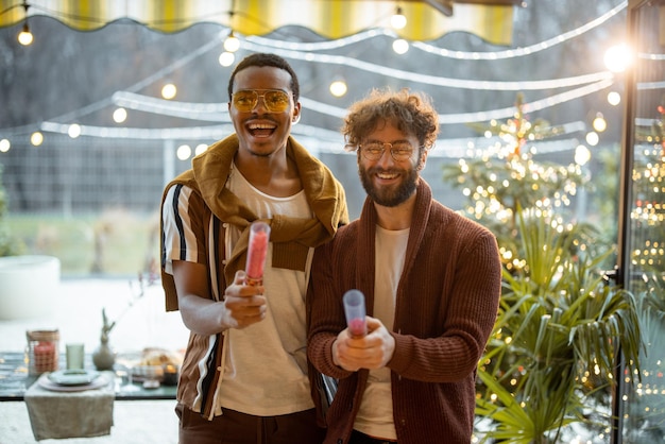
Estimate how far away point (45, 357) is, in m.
3.721
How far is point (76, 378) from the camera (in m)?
3.387
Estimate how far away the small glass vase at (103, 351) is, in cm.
383.4
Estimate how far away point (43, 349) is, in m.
3.729
